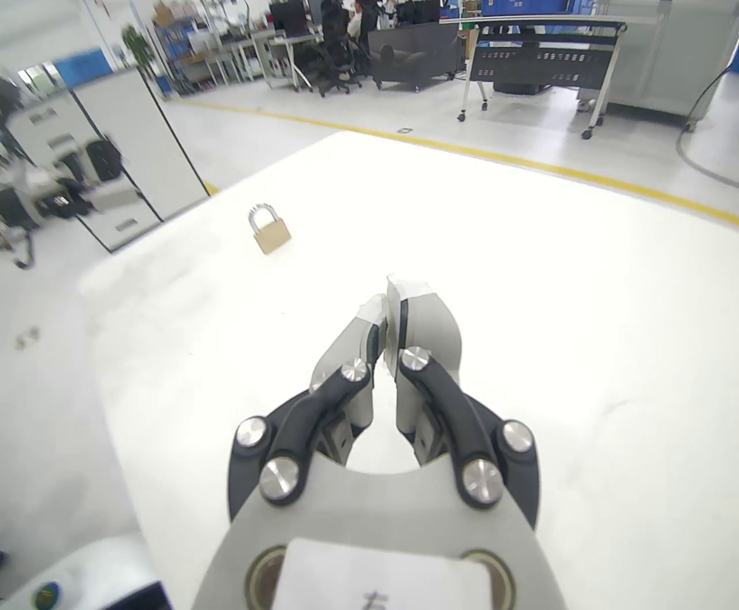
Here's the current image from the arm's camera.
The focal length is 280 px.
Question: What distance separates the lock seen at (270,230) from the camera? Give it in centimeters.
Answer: 37.2 cm

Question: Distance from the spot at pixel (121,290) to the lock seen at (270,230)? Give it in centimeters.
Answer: 25.8 cm

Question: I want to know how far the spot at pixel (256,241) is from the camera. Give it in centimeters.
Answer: 38.1 cm

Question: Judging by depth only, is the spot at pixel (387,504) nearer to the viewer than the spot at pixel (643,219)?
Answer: yes

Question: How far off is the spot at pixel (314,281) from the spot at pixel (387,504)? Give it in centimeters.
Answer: 28.8 cm

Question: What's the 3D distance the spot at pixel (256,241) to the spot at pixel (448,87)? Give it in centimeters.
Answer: 383.4 cm

